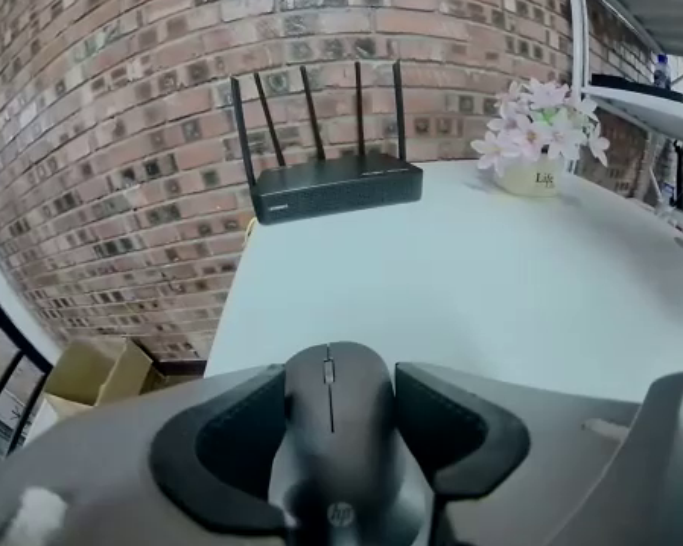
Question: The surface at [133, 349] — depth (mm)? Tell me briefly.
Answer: Estimated at 701 mm.

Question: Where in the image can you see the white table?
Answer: [486, 280]

